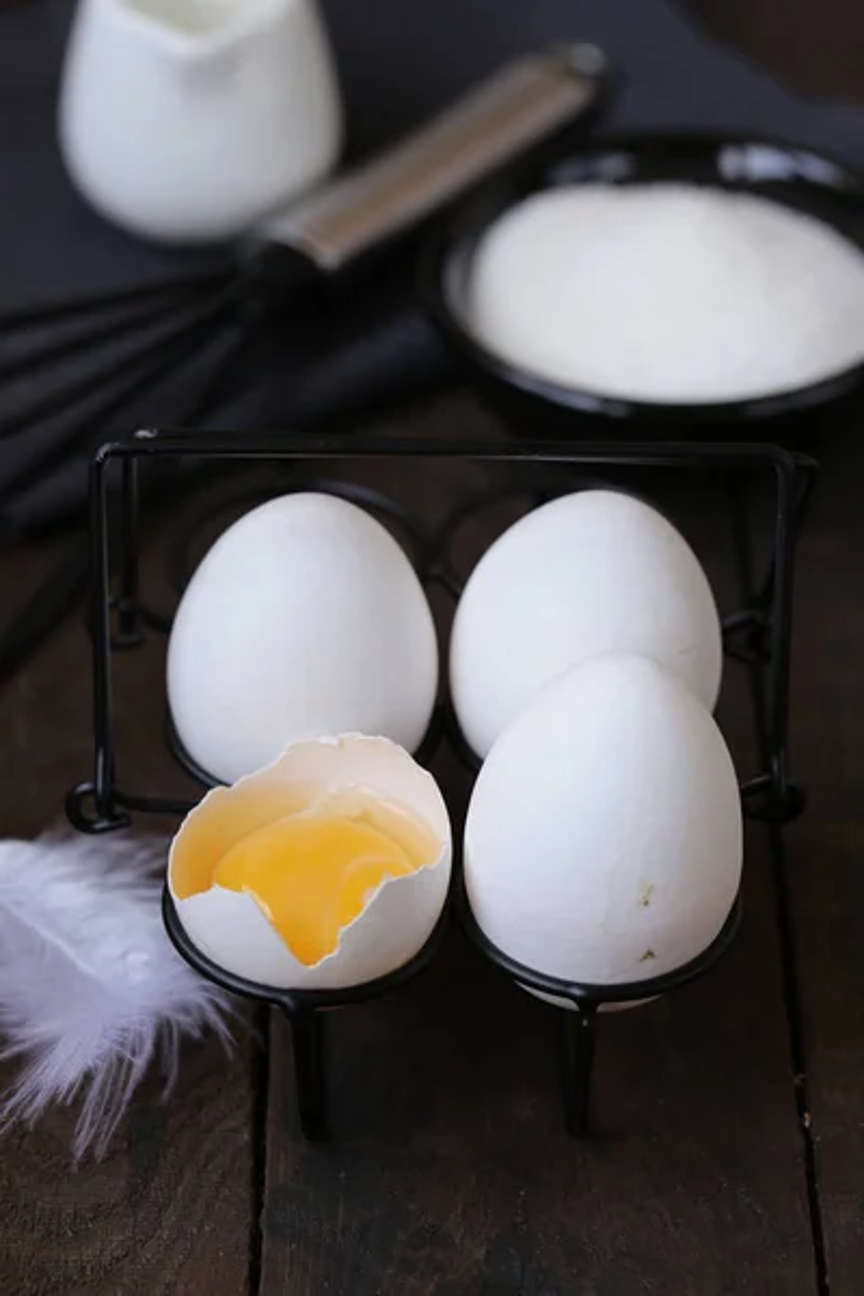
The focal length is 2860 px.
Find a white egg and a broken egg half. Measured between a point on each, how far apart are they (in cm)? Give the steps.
White egg: pixel (608, 828), depth ≈ 43.0 cm
Broken egg half: pixel (316, 867), depth ≈ 45.7 cm
Offset across the image ≈ 4.6 cm
Depth offset = 45.7 - 43.0 = 2.7 cm
Straight-line distance = √(offset across the image² + depth offset²) = √(4.6² + 2.7²) = 5.3 cm
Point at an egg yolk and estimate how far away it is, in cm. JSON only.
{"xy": [322, 869], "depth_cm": 45.7}
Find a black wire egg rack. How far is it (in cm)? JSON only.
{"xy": [443, 729], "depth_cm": 49.6}
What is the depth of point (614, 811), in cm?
43.0
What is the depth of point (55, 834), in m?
0.51
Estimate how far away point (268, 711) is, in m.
0.47
